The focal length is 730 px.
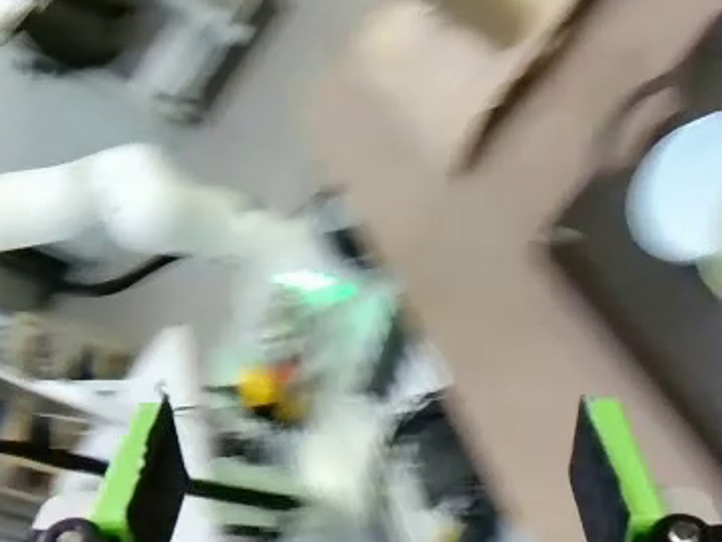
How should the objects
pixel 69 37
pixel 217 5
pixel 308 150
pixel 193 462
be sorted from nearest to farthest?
pixel 193 462, pixel 308 150, pixel 69 37, pixel 217 5

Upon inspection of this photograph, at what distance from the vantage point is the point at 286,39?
12.108 feet

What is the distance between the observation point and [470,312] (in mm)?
725

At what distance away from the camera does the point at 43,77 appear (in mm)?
3993

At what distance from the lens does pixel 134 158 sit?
1.02 metres

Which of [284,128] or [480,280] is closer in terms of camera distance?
[480,280]

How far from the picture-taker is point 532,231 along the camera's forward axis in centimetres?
70.1

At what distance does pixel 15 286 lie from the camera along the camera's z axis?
15.681 ft

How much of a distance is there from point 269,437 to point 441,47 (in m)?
0.65

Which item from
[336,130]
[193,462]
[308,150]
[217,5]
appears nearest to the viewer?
[336,130]

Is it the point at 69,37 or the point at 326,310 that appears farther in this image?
the point at 69,37

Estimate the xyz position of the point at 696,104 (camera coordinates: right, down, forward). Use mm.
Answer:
(294, -143, 585)

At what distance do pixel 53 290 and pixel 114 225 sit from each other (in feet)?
14.57

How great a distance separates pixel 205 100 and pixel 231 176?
1.02m

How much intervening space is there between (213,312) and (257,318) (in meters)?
2.01

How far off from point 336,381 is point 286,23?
3.12m

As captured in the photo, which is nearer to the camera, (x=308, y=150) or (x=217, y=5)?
(x=308, y=150)

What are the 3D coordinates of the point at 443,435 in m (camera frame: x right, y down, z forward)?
(0.100, 0.200, 0.870)

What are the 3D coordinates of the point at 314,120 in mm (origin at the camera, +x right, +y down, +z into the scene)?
(-74, -239, 1148)

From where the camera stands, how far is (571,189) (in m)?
0.68

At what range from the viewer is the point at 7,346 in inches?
132.51

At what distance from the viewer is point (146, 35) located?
4082 millimetres

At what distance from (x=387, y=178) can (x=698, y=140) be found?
1.545 feet
